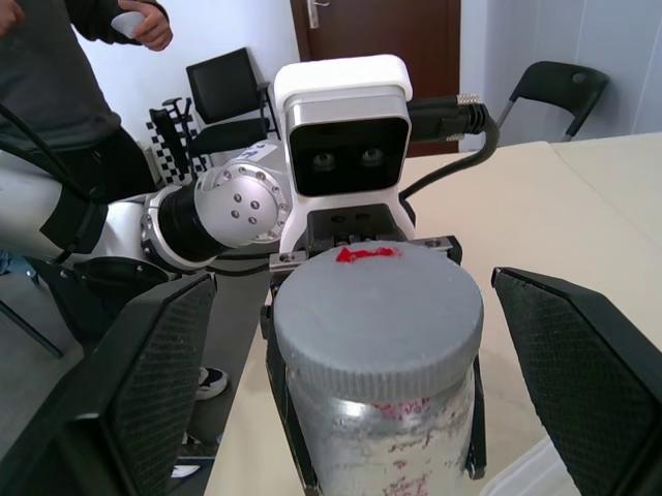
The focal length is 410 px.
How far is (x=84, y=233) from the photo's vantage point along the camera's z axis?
28.2 centimetres

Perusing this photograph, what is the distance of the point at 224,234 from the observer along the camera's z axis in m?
0.270

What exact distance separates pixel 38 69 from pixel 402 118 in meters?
0.997

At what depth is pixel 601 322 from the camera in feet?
0.224

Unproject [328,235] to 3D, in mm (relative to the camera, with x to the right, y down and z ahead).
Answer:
(2, -3, 156)

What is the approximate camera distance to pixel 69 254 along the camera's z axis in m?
0.279

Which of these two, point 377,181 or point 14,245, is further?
point 14,245

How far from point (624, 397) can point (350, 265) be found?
0.202ft

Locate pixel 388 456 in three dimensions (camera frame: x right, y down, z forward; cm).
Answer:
(1.4, 4.6, 8.6)

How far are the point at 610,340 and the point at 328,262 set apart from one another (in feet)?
0.204

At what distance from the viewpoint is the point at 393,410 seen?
8.0cm

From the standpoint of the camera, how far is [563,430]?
0.075 metres

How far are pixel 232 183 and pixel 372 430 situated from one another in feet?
0.646

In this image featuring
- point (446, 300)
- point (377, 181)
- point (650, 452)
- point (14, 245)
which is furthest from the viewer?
point (14, 245)

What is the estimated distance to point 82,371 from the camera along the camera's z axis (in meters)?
0.061

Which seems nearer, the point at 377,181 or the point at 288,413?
the point at 288,413

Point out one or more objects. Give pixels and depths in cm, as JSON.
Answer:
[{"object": "person", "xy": [62, 92], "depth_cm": 87.9}]

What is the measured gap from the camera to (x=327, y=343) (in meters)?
0.082
